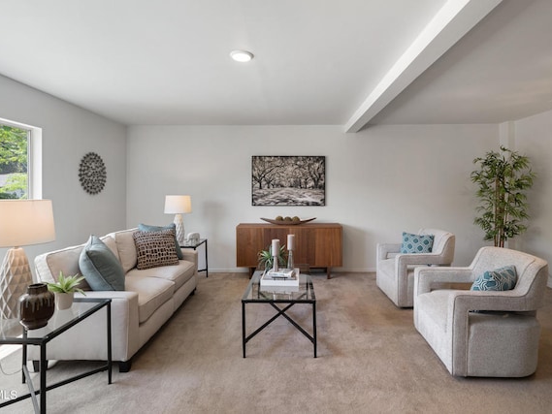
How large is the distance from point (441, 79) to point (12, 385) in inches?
167

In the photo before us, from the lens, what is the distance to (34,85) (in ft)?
10.9

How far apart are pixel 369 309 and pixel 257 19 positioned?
2.93 meters

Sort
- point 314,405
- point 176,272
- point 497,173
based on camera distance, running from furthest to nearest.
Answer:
point 497,173, point 176,272, point 314,405

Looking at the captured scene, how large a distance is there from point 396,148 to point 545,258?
8.46 feet

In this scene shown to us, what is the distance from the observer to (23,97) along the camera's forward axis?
3.28 metres

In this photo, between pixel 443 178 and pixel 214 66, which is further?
pixel 443 178

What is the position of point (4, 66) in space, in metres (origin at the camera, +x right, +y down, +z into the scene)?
(-2.39, -1.24, 2.81)

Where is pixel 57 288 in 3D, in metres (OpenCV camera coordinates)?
(-1.32, 0.49, 1.93)

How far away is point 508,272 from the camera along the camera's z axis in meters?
2.18

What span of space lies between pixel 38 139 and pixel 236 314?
9.61ft

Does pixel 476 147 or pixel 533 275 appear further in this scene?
pixel 476 147

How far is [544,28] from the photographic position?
2.06 metres

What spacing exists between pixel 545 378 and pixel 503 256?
0.86 meters

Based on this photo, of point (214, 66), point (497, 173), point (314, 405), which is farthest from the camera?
point (497, 173)

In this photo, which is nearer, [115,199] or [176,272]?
[176,272]

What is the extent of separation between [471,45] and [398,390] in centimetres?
253

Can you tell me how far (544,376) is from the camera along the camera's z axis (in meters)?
2.08

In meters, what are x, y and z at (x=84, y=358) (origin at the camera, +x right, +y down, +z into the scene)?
(-1.32, 1.05, 2.19)

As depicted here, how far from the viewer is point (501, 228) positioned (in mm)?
4299

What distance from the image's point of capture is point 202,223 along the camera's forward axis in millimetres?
5107

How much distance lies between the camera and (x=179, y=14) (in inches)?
77.5

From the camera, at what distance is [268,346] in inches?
101
